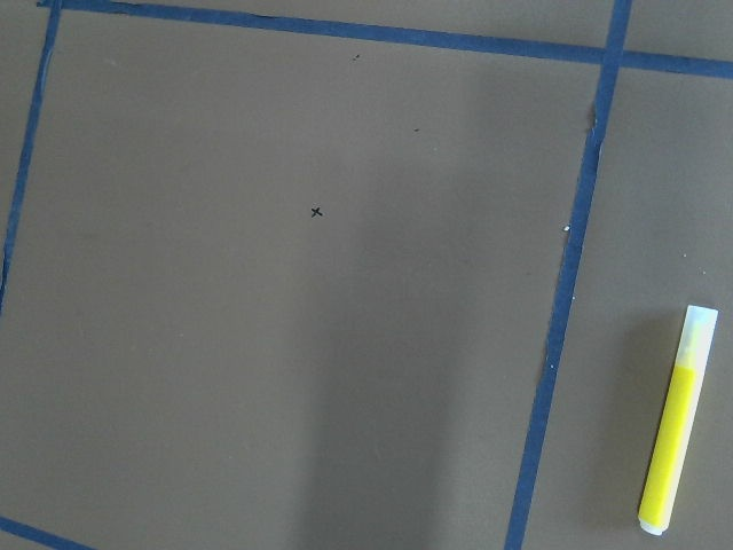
- When you look at this photo, can you tell me which of the two, pixel (136, 354) or pixel (556, 385), is positioned farther away from the camera that took it?
Options: pixel (136, 354) | pixel (556, 385)
- pixel (136, 354)
- Straight-line distance, pixel (164, 215) to pixel (556, 385)?
Options: 4.5 centimeters | 8.3 centimeters | 15.5 centimeters | 28.9 centimeters
- 28.9 centimeters
- Compare the depth of pixel (712, 222) and pixel (164, 215). Which is farther?
Options: pixel (712, 222) | pixel (164, 215)
- pixel (164, 215)
- Give me the depth of pixel (683, 75).
Options: 18.0 centimeters | 31.5 centimeters
- 31.5 centimeters
- I'd like the distance from the camera to pixel (337, 205).
Options: 24.1 centimeters | 35.6 centimeters | 16.3 centimeters | 11.1 centimeters
- 35.6 centimeters
- depth of pixel (344, 265)
Options: 16.5 centimeters | 162.2 centimeters | 75.7 centimeters | 35.4 centimeters
- 35.4 centimeters
